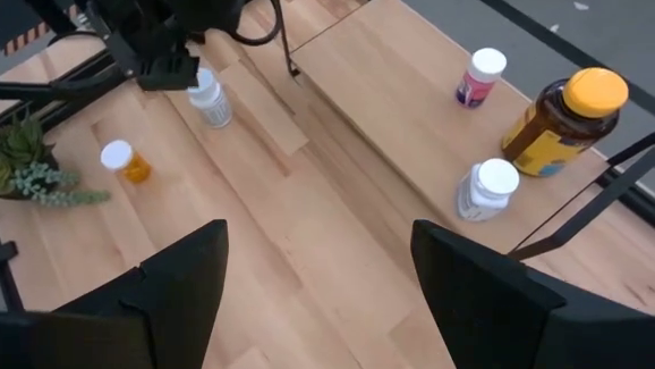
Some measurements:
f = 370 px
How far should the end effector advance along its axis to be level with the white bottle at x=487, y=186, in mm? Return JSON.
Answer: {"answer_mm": 244}
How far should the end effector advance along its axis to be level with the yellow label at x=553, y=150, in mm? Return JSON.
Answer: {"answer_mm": 273}
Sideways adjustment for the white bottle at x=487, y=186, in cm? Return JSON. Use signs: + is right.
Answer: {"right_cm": 18.8}
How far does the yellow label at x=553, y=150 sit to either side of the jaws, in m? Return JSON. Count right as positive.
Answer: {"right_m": 0.268}
